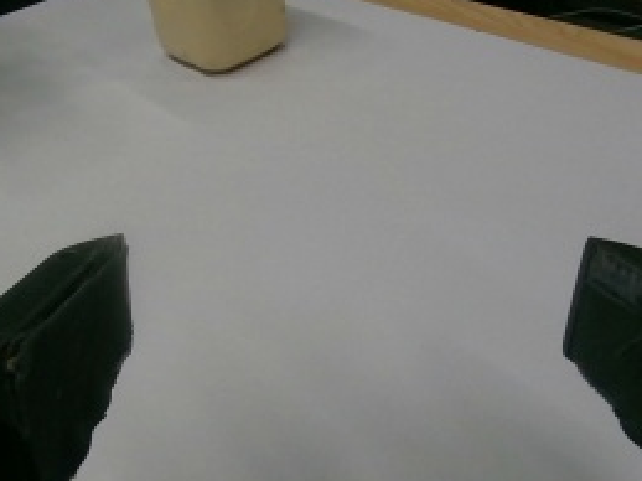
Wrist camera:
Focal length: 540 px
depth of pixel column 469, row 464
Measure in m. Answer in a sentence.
The camera is separated from pixel column 469, row 464 by 0.181 metres.
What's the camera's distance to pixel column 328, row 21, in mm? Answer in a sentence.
Pixel column 328, row 21 has a depth from the camera of 453 millimetres.
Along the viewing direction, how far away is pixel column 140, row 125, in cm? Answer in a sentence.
From where the picture was taken, pixel column 140, row 125 is about 34.9 centimetres away.
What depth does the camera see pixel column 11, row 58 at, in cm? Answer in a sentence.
Relative to the camera, pixel column 11, row 58 sits at a depth of 44.0 centimetres.
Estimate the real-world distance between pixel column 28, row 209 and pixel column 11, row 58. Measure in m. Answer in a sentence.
Pixel column 28, row 209 and pixel column 11, row 58 are 0.225 metres apart.
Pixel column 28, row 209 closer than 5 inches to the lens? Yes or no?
no
